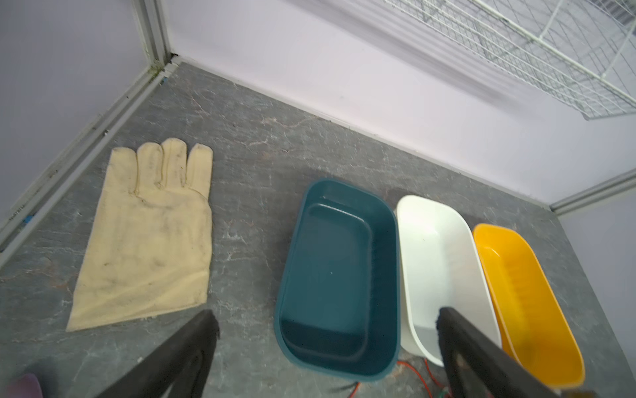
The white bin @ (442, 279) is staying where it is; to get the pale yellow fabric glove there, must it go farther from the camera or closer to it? Farther
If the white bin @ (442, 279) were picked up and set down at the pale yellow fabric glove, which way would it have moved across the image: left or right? Left
